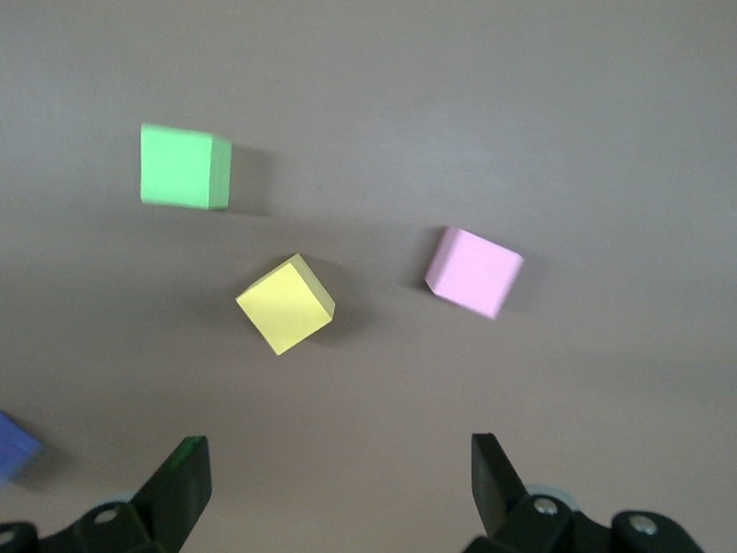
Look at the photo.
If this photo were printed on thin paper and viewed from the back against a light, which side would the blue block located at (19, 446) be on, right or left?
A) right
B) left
A
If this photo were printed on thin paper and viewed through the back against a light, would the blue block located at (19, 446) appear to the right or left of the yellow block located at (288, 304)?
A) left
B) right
B
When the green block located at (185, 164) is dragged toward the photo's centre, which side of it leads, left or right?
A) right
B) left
A
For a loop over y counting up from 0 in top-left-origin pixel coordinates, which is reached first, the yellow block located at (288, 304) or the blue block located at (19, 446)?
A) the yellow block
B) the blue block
A
